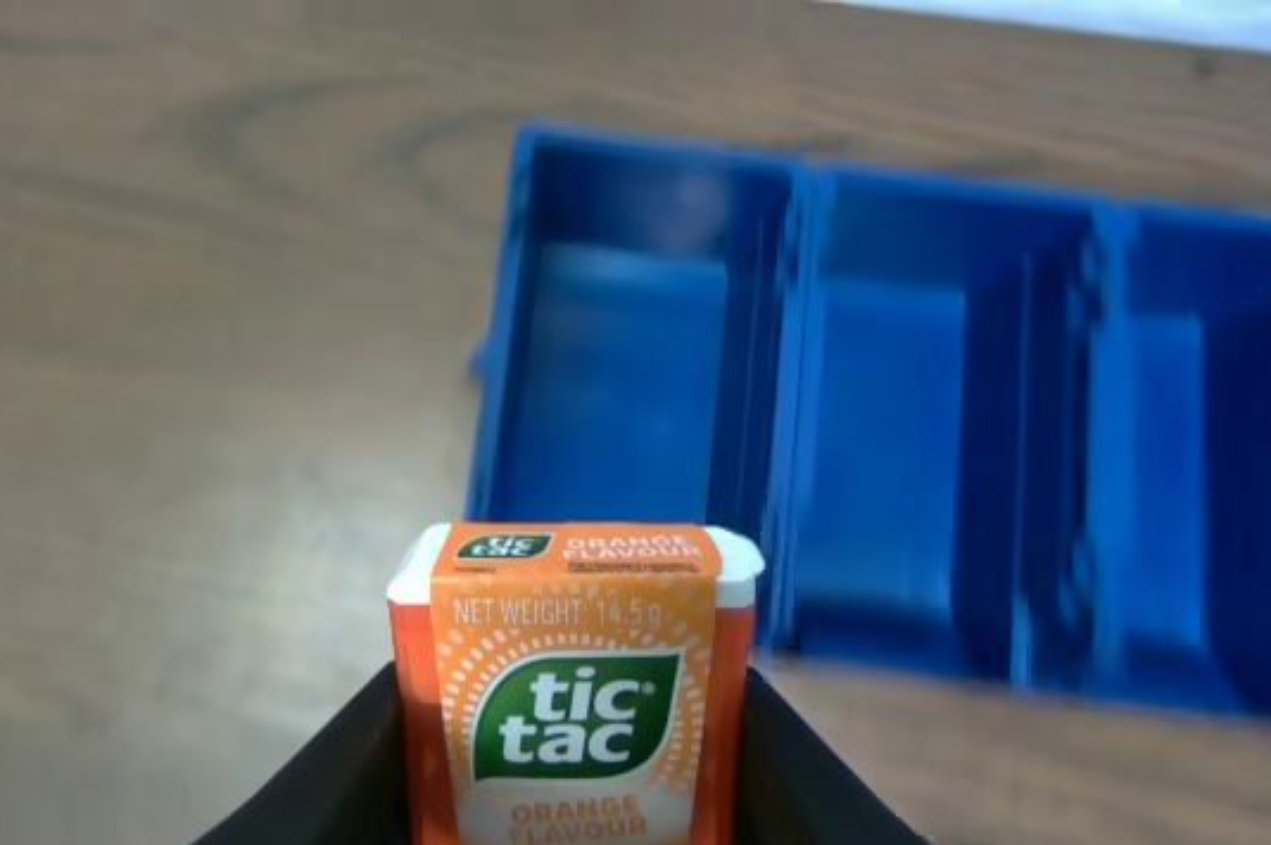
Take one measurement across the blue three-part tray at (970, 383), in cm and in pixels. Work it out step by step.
Real size ≈ 16.7 cm
Edges: (889, 665), (951, 182)
Apparent size = √((951 - 889)² + (665 - 182)²) = 487 px
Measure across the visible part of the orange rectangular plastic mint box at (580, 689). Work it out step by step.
Real size ≈ 3.3 cm
Edges: (402, 689), (742, 689)
Apparent size = 742 - 402 = 340 px
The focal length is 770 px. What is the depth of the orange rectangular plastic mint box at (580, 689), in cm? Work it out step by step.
Depth = focal length · real size / apparent size = 770 · 3.3 / 340 = 7.5 cm
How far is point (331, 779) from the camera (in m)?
0.069
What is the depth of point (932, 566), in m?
0.309
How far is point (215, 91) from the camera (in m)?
0.338
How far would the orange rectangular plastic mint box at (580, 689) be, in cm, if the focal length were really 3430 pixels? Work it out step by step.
Depth = focal length · real size / apparent size = 3430 · 3.3 / 340 = 33.3 cm
